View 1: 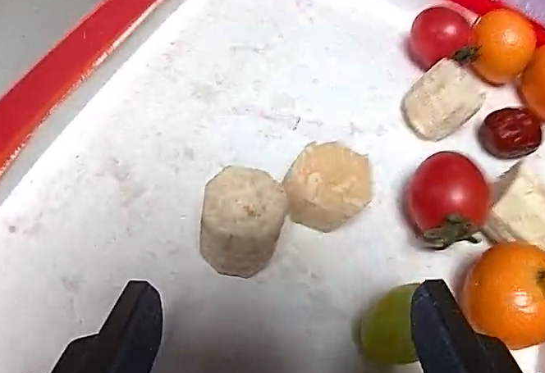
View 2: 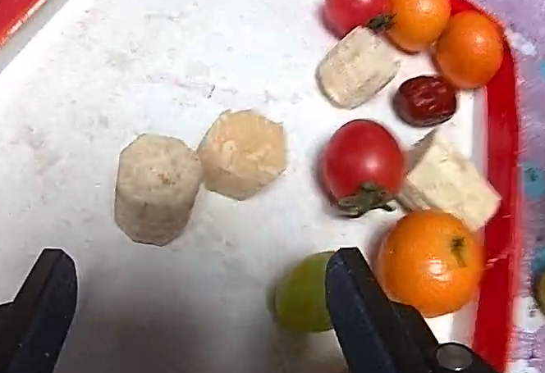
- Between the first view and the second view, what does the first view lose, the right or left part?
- right
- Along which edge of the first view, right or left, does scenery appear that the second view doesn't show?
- left
